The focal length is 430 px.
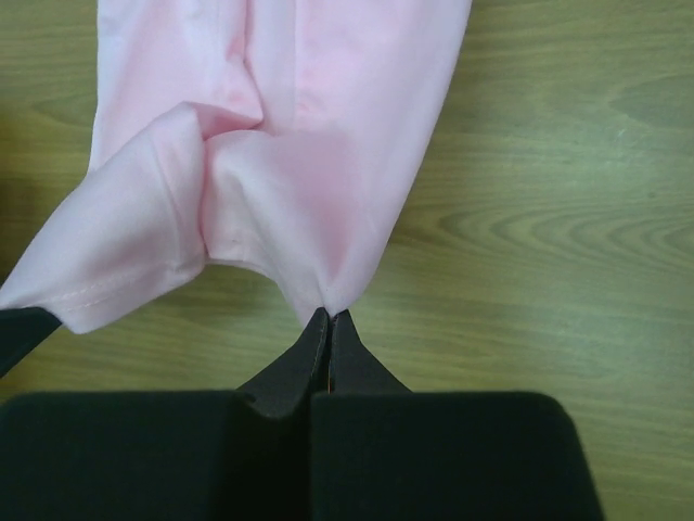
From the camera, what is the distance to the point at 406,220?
25.1cm

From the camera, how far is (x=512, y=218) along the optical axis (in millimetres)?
237

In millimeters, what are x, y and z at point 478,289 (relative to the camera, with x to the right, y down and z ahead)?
(74, 15, 246)

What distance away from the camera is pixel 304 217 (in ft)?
0.579

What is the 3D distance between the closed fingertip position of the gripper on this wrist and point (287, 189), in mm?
64

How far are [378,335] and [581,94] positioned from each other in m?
0.174

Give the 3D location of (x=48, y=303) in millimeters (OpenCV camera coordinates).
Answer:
(-123, 17, 172)

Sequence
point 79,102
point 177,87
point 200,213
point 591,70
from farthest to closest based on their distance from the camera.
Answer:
point 79,102 → point 177,87 → point 591,70 → point 200,213

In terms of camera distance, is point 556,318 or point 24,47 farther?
point 24,47

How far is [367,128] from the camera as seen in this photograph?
0.740 ft

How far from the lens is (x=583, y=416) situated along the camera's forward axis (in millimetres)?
241

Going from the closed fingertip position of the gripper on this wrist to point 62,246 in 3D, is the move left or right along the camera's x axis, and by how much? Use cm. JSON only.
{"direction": "left", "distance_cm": 11.1}

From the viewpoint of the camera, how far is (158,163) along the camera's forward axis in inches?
7.08

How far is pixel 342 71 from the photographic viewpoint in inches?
9.27

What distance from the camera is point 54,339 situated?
1.075 feet

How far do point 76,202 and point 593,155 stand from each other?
9.87 inches

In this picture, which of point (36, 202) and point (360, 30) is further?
point (36, 202)

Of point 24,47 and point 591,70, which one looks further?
point 24,47

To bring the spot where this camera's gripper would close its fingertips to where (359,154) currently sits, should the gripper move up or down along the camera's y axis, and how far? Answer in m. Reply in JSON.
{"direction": "up", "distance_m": 0.076}

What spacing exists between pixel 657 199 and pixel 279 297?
22.1 cm

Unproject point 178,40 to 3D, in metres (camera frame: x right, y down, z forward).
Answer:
(-0.104, -0.134, 0.255)

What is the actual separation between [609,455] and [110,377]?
340 mm

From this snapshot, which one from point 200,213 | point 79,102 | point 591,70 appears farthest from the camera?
point 79,102

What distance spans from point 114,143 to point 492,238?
0.801 feet

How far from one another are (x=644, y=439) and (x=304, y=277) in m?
0.215

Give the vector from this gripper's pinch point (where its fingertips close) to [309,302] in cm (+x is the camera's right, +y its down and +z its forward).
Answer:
(-1.0, -0.4, 1.6)

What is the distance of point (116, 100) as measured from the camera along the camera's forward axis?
0.268m
